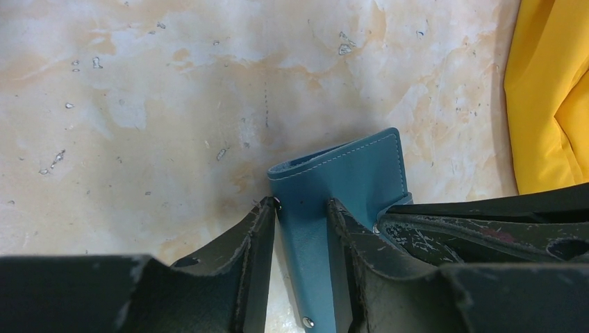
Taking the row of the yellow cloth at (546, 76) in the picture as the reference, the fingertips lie below it.
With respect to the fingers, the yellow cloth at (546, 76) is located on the right.
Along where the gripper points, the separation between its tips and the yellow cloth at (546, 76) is 3.7 in.
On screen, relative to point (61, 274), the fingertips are higher.
